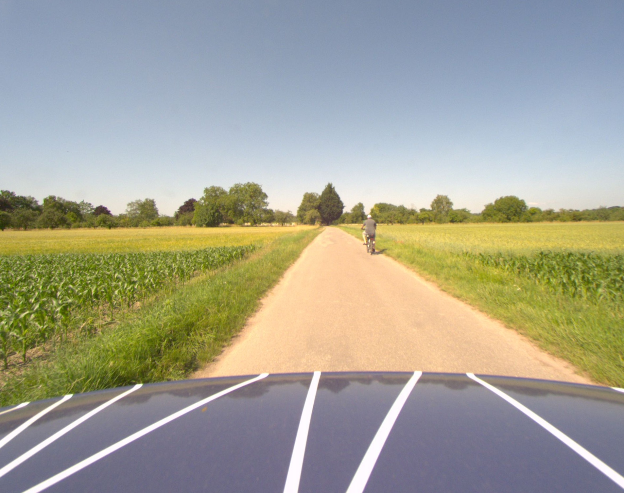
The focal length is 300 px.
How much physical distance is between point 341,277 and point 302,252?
6.55 metres

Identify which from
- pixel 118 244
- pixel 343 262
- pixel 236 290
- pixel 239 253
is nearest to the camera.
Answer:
pixel 236 290

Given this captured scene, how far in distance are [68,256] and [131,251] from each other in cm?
352

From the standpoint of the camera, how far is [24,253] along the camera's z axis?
69.8 feet

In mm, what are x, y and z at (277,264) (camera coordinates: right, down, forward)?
(-1151, 592, 10211)

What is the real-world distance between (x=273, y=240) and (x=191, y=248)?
577cm

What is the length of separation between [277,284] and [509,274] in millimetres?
6678

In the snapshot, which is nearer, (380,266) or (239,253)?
(380,266)

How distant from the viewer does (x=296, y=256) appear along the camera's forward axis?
12884 millimetres

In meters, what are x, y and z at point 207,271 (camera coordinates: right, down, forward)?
(-3.49, 0.81, 10.19)

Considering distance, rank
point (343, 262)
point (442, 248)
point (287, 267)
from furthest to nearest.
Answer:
point (442, 248) → point (343, 262) → point (287, 267)

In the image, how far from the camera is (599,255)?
1403 cm

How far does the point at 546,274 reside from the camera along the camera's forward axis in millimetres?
8795

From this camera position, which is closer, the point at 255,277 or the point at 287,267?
the point at 255,277

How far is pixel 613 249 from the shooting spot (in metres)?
14.3

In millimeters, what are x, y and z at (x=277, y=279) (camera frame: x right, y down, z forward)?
(-937, 893, 8383)

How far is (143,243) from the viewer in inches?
969

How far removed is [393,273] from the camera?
915cm

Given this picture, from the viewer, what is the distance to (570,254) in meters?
13.4

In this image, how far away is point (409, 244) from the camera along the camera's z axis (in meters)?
15.7

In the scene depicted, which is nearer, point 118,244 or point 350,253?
point 350,253

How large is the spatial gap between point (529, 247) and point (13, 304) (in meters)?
18.9

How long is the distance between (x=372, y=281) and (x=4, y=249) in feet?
98.8
